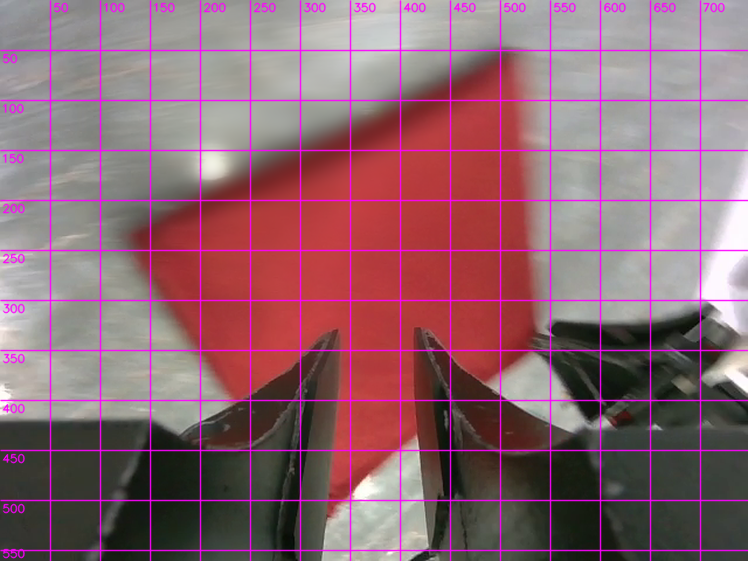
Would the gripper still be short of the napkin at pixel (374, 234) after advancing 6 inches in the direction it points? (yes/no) no
